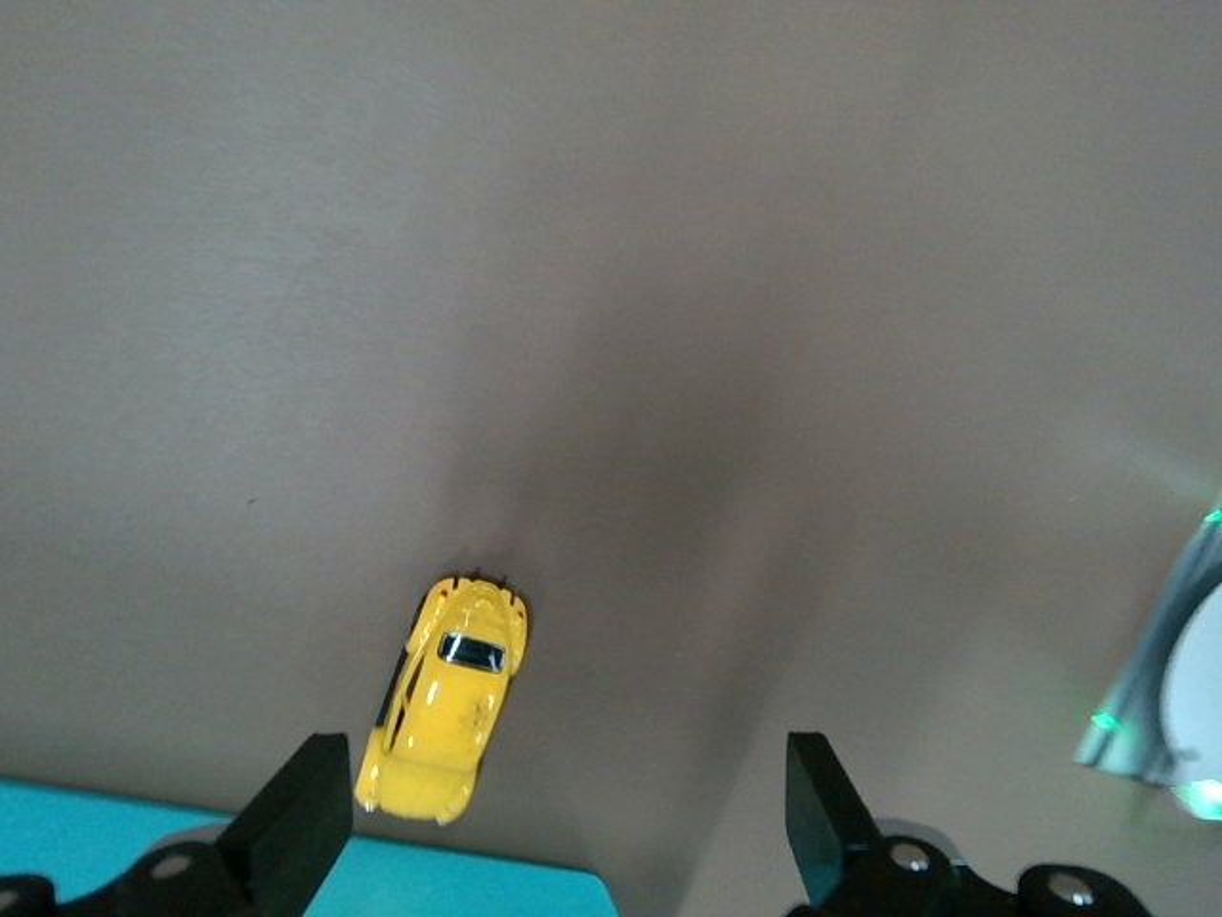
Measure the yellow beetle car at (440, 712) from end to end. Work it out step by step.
Real size ≈ 10.4 cm
Endpoints: (401, 817), (490, 581)
Apparent size = √((490 - 401)² + (817 - 581)²) = 252 px
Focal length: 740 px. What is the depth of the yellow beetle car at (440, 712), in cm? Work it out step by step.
Distance = focal length · real size / apparent size = 740 · 10.4 / 252 = 30.5 cm
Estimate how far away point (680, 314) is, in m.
0.310
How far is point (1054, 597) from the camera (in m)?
0.392
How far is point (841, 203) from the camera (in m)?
0.317
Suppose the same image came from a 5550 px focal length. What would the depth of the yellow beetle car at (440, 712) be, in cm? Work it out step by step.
Distance = focal length · real size / apparent size = 5550 · 10.4 / 252 = 229.0 cm
